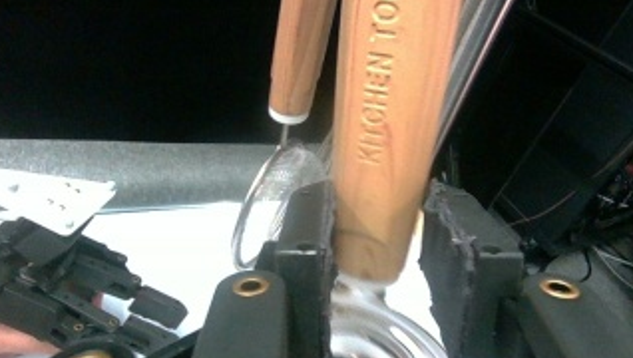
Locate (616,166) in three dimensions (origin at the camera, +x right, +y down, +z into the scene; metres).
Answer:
(0.940, -0.041, 1.310)

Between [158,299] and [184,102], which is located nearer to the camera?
[158,299]

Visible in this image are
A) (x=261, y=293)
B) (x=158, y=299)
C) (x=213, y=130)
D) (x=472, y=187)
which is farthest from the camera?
(x=472, y=187)

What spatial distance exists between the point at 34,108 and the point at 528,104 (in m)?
1.377

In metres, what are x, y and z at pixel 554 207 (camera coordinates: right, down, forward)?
(0.848, 0.102, 1.495)

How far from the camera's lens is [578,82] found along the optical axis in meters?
1.354

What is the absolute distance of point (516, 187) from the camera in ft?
5.348

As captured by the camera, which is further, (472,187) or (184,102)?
(472,187)

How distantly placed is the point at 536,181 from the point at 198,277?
4.785 ft

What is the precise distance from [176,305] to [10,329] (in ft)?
0.341

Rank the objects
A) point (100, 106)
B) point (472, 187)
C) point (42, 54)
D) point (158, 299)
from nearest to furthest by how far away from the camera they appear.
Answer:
1. point (158, 299)
2. point (42, 54)
3. point (100, 106)
4. point (472, 187)

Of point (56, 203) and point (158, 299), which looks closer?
point (56, 203)

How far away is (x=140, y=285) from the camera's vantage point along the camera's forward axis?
0.337 metres

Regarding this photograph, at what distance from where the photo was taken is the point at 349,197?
0.100 m

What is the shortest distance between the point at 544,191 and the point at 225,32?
3.956 feet

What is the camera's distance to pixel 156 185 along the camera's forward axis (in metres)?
1.302

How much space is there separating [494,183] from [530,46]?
471 millimetres

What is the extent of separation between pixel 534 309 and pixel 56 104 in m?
1.158

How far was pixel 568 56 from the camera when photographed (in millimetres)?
1257

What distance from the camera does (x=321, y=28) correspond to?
0.508 ft

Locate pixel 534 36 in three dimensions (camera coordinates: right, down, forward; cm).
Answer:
(67.4, -43.9, 132.3)

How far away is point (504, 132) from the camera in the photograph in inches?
57.71

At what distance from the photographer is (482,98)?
4.949 feet
